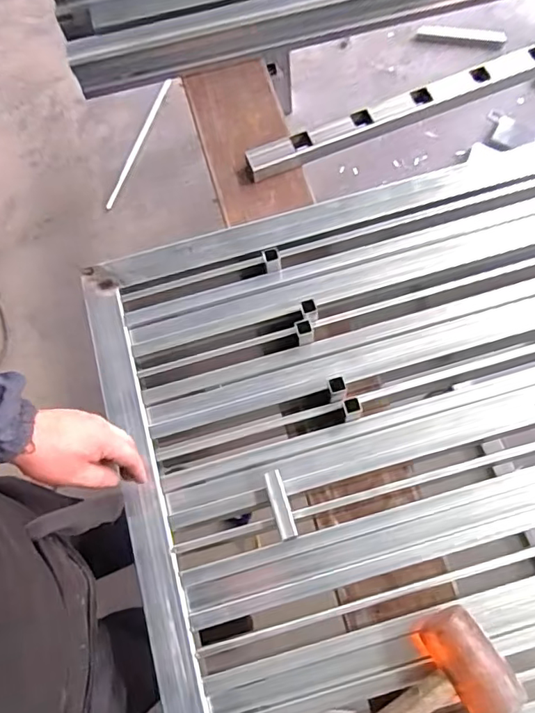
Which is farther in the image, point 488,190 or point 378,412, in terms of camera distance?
point 488,190

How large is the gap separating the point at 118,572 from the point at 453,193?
3.142 ft

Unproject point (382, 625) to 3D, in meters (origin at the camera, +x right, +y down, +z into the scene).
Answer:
(0.134, 0.314, 0.592)

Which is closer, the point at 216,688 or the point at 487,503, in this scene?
the point at 216,688

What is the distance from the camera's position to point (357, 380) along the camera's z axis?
718mm

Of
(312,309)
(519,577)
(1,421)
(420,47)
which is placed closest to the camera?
(1,421)

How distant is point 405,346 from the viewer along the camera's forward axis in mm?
734

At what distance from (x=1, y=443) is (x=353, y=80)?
6.990ft

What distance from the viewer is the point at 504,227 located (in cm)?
81.2

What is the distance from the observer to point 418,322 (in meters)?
0.748

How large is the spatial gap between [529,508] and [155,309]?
0.561 meters

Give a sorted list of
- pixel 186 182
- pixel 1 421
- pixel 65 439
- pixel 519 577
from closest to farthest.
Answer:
pixel 1 421, pixel 65 439, pixel 519 577, pixel 186 182

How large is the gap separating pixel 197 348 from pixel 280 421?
0.512 feet

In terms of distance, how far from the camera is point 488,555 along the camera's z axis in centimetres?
61.5

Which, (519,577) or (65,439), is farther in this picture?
(519,577)

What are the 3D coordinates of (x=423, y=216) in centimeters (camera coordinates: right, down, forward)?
(23.5, -20.7, 81.9)

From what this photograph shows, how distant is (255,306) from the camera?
2.533 ft

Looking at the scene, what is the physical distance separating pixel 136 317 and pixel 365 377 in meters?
0.332

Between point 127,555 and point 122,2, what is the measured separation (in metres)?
1.966

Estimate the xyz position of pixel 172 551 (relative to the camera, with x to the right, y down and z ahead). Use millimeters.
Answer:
(-115, 239, 636)

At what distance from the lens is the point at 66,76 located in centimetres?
217.4

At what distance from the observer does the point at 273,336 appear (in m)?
0.751

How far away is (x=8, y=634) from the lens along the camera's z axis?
0.292 metres
